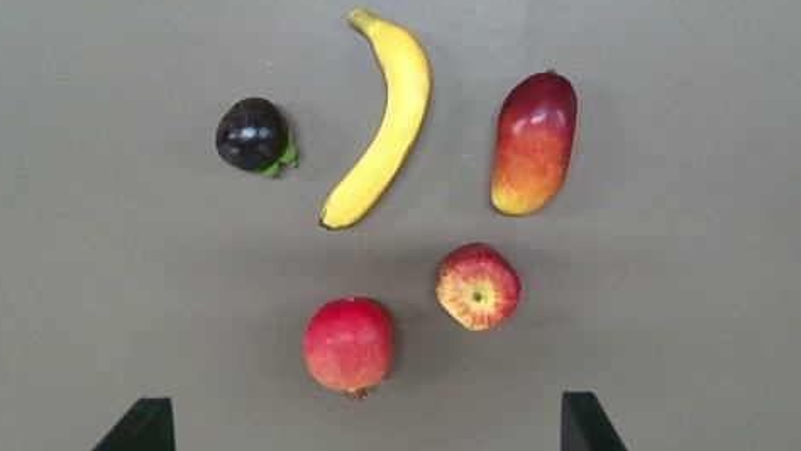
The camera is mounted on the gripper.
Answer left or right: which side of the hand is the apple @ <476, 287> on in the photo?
Right

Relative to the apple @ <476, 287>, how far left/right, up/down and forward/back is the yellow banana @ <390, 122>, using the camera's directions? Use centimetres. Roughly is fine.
Left: 7 cm, then up: 13 cm, then forward: 2 cm

